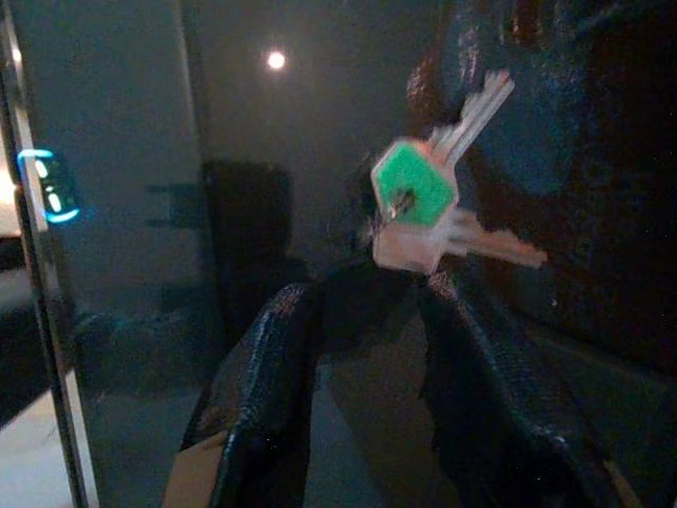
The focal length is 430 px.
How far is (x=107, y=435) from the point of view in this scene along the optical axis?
4.83 inches

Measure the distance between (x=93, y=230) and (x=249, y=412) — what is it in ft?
0.257

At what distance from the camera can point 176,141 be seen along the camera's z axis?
11.3 centimetres

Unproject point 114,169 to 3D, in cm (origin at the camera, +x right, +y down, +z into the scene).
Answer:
(-5.9, -2.1, 11.1)

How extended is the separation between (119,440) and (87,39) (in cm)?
10.9

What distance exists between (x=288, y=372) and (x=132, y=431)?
8.4 centimetres

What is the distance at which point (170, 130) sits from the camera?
11.3 cm

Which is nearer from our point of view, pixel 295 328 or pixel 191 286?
pixel 295 328

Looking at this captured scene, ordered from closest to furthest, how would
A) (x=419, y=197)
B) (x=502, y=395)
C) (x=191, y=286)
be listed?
(x=502, y=395)
(x=419, y=197)
(x=191, y=286)

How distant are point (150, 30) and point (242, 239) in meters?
0.058

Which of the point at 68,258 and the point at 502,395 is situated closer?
the point at 502,395

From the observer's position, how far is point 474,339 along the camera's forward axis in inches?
2.77

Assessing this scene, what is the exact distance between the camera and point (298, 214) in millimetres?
124

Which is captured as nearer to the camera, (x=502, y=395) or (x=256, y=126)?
(x=502, y=395)

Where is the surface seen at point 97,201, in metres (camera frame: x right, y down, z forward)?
(-0.063, -0.012, 0.111)

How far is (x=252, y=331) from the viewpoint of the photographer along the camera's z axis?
2.96 inches

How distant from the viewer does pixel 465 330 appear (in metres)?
0.073

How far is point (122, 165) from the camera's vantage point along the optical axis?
111 mm

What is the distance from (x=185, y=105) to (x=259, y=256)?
4.5 centimetres

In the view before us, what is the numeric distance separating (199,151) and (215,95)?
0.016m

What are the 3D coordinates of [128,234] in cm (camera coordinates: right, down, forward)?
(-5.7, -0.4, 11.5)

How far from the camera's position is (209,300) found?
4.82 inches

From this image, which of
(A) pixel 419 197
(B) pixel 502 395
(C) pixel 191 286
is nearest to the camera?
(B) pixel 502 395
